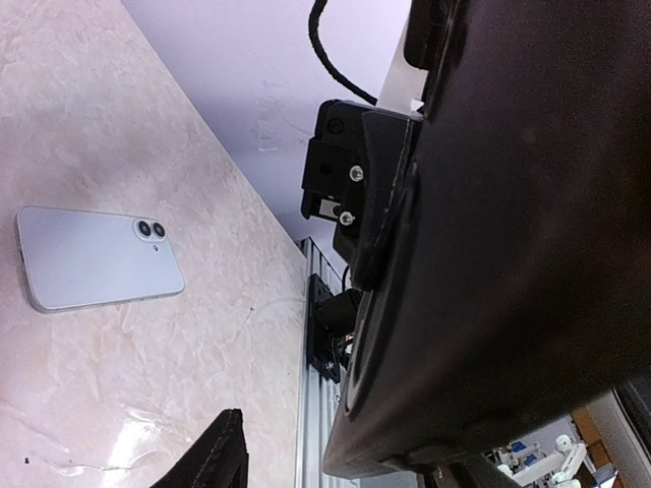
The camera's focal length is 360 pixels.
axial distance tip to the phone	120 millimetres
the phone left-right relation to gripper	Left
